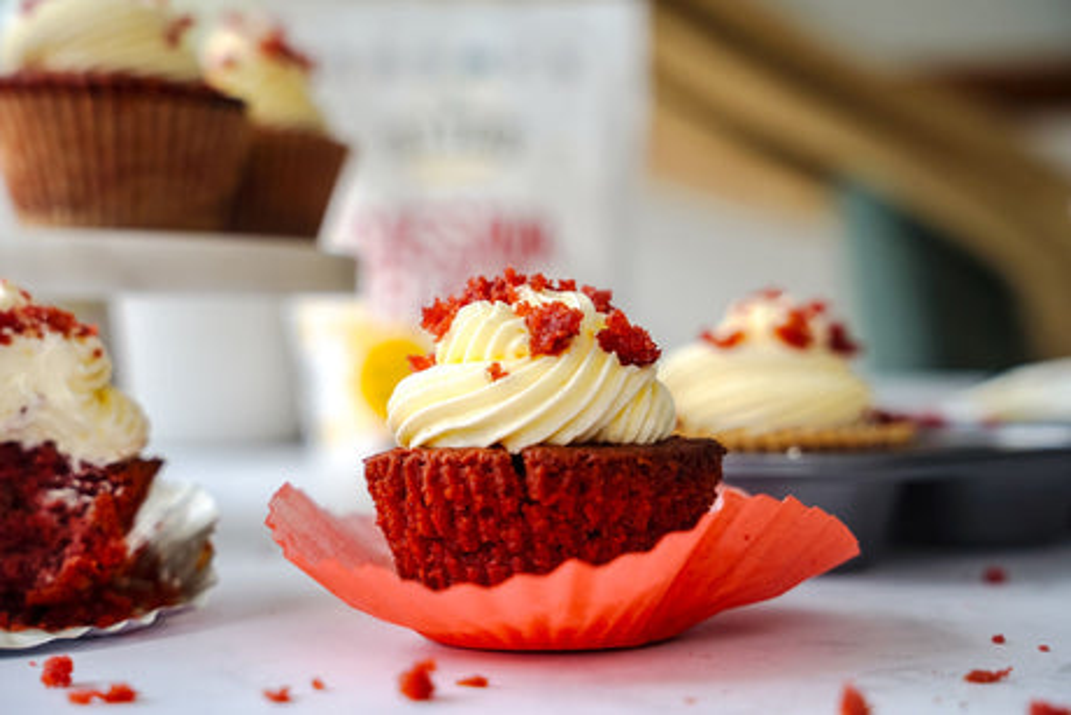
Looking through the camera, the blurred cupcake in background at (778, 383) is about 46 cm away.
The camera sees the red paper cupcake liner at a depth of 33 cm.
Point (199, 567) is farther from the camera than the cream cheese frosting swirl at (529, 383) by 5 cm.
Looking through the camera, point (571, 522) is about 34 cm away.
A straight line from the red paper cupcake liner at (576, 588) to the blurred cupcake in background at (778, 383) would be 15 cm long.
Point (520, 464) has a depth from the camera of 34 cm.
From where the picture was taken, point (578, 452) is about 34 cm away.
